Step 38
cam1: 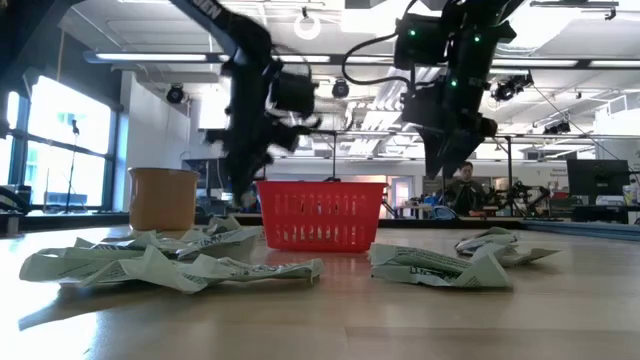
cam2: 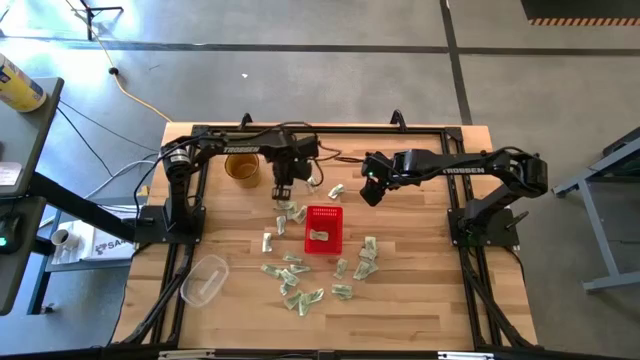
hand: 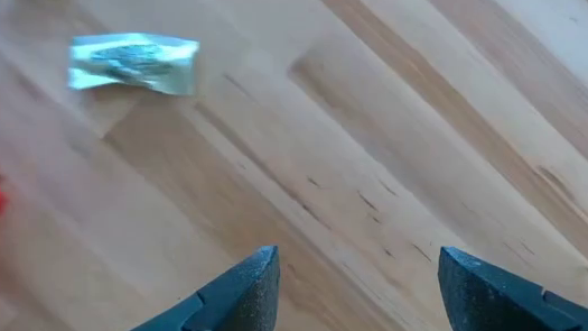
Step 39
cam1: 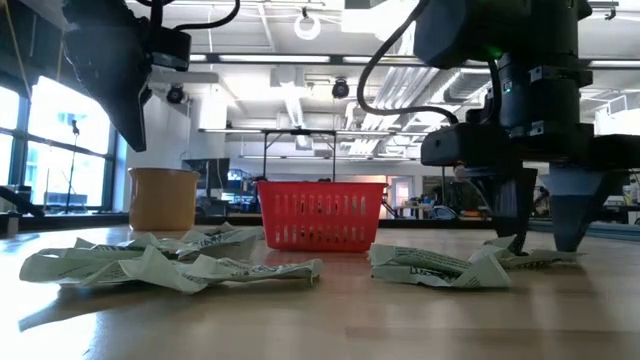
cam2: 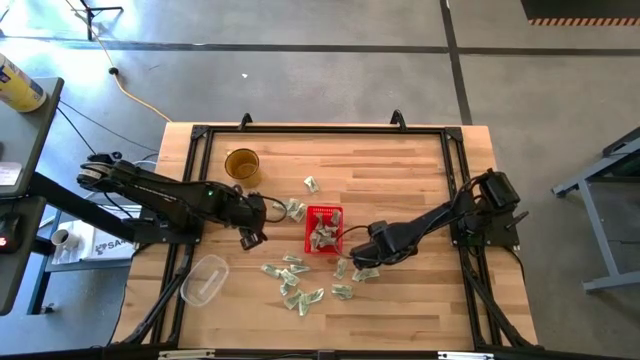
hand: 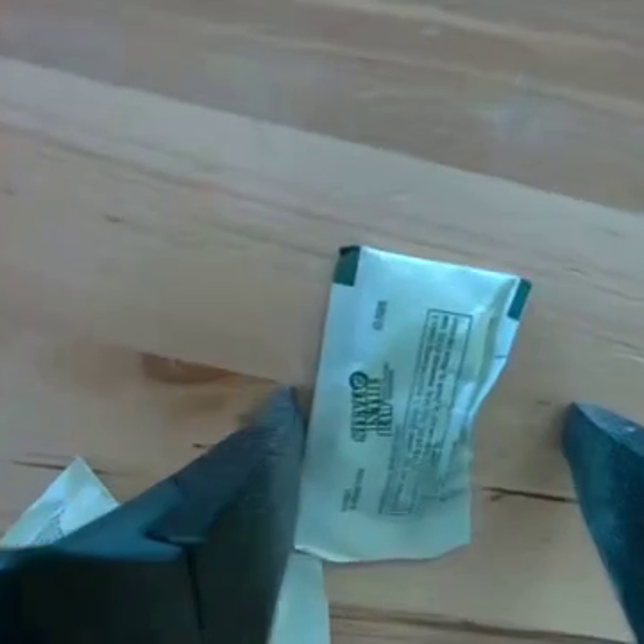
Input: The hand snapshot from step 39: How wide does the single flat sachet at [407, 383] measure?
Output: Roughly 29 mm.
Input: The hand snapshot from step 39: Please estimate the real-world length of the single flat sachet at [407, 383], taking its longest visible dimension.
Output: It comes to about 55 mm.
